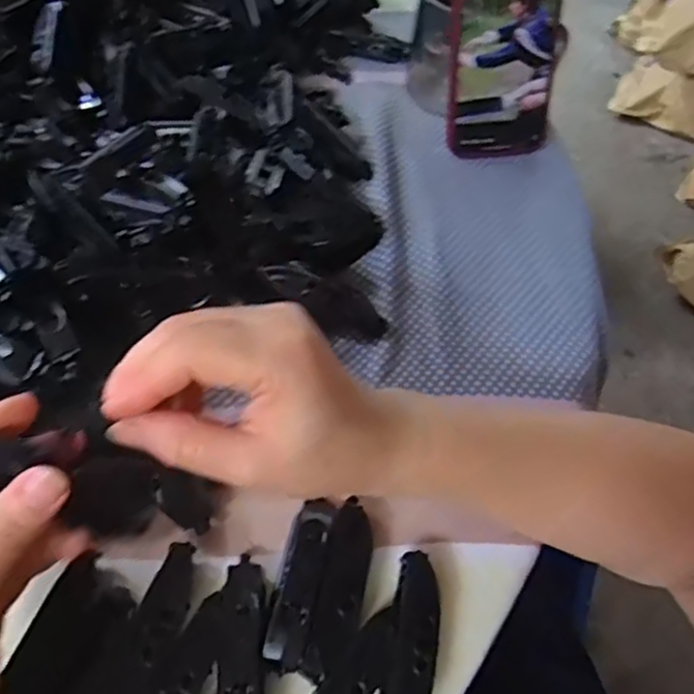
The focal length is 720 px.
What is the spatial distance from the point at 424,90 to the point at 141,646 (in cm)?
44.5

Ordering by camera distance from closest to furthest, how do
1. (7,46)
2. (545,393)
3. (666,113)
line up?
1. (545,393)
2. (7,46)
3. (666,113)

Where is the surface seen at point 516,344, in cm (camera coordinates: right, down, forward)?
(9.9, -0.2, 42.5)

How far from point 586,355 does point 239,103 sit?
11.40 inches

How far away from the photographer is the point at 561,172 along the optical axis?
521 mm

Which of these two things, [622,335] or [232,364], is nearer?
[232,364]

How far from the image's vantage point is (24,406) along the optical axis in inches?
10.94

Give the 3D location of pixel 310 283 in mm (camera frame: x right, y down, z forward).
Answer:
(-21, -37, 408)

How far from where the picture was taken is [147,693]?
0.288 meters

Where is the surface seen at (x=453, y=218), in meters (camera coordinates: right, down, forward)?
(0.072, -0.088, 0.491)

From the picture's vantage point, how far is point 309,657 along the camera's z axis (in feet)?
0.992

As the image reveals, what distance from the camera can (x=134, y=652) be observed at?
295mm

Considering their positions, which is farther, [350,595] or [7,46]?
[7,46]

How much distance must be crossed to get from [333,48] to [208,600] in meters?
0.469

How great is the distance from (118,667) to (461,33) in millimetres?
433

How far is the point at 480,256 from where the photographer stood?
465 millimetres

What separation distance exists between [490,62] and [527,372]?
228 millimetres

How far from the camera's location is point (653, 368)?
145.7cm

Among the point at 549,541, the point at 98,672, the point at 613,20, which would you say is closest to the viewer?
the point at 98,672

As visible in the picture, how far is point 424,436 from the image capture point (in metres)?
0.297

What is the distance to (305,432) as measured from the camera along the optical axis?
0.855 feet

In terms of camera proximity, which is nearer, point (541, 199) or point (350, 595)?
point (350, 595)

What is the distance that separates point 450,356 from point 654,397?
3.684 feet
